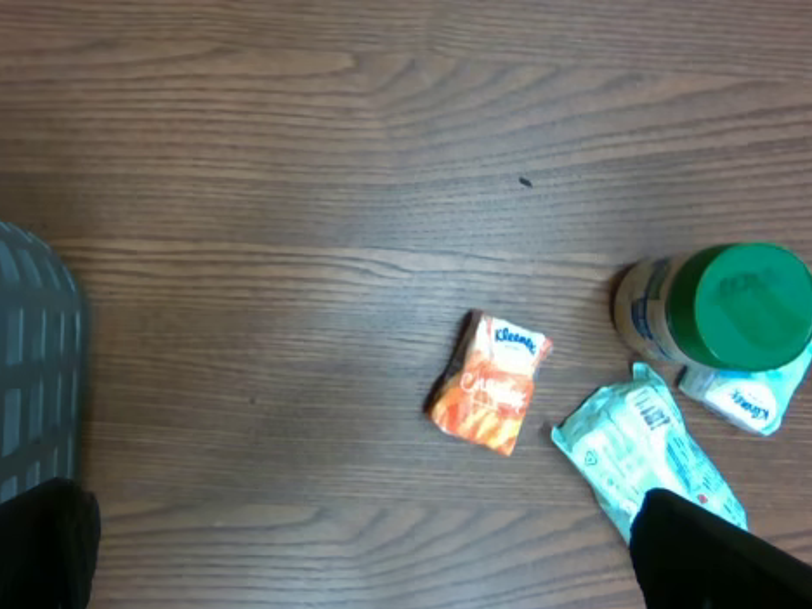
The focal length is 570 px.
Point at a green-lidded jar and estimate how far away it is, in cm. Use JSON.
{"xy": [719, 304], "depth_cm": 27.7}
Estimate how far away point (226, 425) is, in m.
0.353
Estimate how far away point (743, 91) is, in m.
0.364
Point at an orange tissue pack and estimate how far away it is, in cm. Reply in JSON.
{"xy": [484, 387], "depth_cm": 32.7}
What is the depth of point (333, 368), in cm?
35.5
